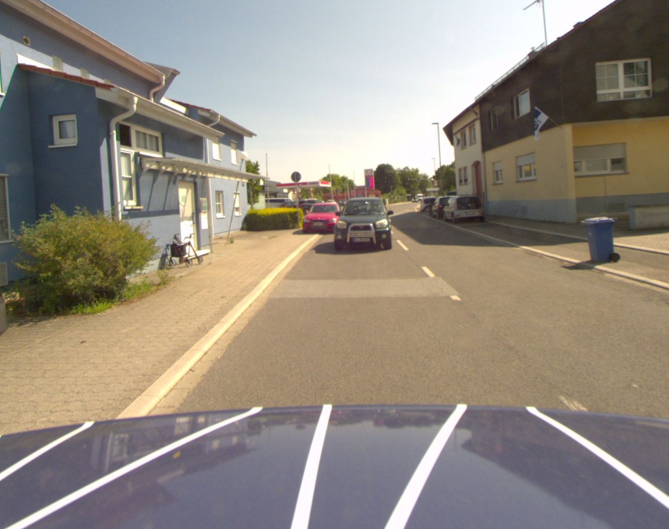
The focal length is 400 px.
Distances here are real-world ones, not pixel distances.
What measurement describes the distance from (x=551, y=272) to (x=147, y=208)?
9236 mm

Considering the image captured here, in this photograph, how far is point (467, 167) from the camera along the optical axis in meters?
29.8

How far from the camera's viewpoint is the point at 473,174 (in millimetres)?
28600

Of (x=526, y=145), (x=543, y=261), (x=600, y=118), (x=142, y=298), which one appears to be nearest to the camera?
(x=142, y=298)

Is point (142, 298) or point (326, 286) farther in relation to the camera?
point (326, 286)

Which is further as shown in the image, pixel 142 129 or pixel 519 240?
pixel 519 240

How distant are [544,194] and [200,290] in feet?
54.4

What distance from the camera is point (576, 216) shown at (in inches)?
648

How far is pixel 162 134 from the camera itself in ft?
32.2

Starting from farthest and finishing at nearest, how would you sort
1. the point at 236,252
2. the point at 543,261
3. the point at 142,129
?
the point at 236,252, the point at 543,261, the point at 142,129

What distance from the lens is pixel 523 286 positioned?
7.55m

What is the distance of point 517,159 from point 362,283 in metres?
16.6

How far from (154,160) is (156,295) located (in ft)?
13.1

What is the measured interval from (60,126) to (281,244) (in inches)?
348

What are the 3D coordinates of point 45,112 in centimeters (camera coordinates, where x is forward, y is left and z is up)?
(743, 576, 299)

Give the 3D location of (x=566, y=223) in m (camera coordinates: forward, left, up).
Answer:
(16.82, -9.73, 1.76)

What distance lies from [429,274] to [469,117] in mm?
23137

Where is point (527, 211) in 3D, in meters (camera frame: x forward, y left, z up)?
(20.09, -9.74, 2.74)

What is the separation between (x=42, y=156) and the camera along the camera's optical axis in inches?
299

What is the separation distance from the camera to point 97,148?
7.51m

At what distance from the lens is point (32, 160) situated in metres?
7.59

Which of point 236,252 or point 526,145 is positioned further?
point 526,145

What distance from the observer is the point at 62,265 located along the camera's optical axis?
19.3 ft
